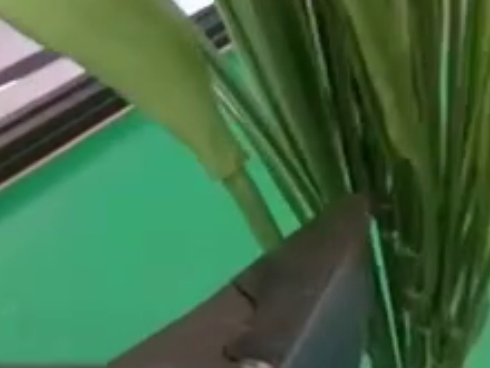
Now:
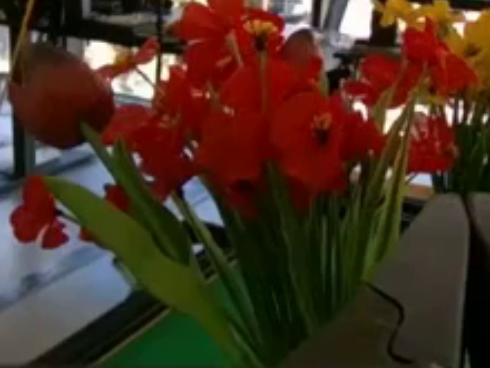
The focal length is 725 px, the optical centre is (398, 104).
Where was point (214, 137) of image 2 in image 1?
out of view
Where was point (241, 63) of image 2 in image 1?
out of view
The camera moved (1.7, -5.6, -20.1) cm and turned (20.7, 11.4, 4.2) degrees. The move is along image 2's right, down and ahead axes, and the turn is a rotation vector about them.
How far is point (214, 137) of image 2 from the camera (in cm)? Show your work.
Same point in image 1: out of view, so can't triangulate
Depth ~ 28.0 cm
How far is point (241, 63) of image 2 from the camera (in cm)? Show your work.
Same point in image 1: out of view, so can't triangulate
Depth ~ 27.3 cm
